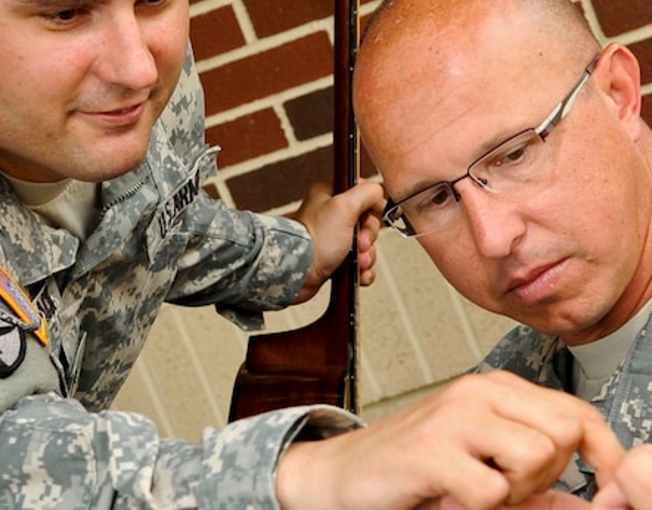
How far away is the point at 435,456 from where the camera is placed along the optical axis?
1058 mm

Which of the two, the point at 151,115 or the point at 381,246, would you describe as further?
the point at 381,246

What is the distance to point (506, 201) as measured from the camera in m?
1.61

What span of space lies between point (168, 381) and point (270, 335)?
27.5 inches

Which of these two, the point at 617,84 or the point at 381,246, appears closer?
the point at 617,84

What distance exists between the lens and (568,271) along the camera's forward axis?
161cm

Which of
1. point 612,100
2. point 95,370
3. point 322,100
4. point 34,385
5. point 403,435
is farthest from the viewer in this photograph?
point 322,100

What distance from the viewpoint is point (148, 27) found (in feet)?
5.57

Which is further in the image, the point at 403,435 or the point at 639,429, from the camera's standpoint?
the point at 639,429

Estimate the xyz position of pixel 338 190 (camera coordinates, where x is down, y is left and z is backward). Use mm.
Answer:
(-95, -19, -2309)

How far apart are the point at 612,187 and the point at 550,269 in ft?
0.36

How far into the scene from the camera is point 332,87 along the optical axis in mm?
2780

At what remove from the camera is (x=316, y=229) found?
90.9 inches

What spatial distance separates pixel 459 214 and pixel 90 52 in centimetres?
42

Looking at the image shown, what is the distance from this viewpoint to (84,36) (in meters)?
1.64

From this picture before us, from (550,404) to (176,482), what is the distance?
313 millimetres

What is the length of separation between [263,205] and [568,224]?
50.1 inches

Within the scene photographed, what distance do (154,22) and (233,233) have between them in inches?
23.6

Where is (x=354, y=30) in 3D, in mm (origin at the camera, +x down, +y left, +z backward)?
(-320, -41, -2226)

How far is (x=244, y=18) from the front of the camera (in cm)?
276

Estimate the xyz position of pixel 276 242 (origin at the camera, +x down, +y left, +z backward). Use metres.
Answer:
(-0.02, 0.07, -2.28)

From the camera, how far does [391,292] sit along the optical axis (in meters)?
2.83

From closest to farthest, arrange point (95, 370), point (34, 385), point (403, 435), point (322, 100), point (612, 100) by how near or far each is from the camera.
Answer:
point (403, 435) → point (34, 385) → point (612, 100) → point (95, 370) → point (322, 100)
